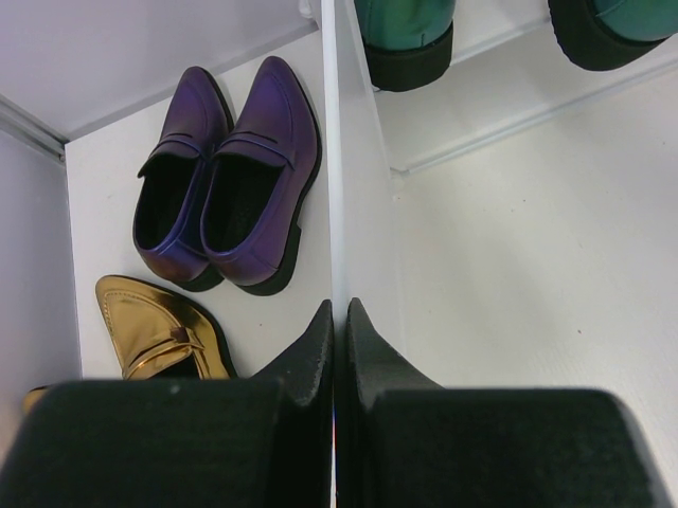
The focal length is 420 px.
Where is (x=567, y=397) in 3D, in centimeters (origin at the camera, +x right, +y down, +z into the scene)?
(1.8, 1.2, 3.4)

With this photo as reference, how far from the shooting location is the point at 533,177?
45.1cm

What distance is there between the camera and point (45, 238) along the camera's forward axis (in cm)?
56.5

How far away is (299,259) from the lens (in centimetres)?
48.4

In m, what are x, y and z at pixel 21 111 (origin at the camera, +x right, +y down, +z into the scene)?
(-0.457, -0.205, 0.582)

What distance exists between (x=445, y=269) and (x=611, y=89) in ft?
0.913

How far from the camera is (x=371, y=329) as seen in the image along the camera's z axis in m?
0.113

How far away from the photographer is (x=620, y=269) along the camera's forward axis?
404 mm

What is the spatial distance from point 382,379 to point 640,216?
1.472 feet

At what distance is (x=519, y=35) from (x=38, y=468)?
392 mm

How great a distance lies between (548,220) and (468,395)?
451 millimetres

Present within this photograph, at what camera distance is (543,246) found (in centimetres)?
42.7

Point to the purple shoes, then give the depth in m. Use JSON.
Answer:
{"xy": [255, 170], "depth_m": 0.462}

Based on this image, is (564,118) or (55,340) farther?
(55,340)

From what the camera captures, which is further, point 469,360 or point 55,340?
point 55,340

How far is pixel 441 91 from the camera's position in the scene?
503 millimetres

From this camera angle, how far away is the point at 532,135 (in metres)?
0.466

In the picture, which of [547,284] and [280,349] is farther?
[280,349]
